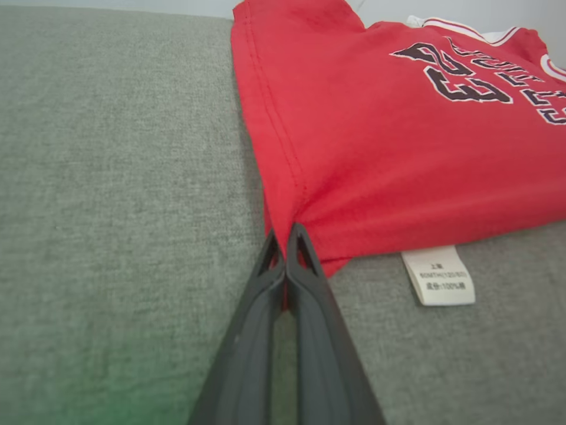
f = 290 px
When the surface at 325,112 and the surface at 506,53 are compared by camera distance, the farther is the surface at 506,53.
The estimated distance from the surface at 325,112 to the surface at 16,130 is 14.3 centimetres.
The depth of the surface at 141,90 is 14.7 centimetres.
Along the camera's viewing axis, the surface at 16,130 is 11.5 centimetres out.
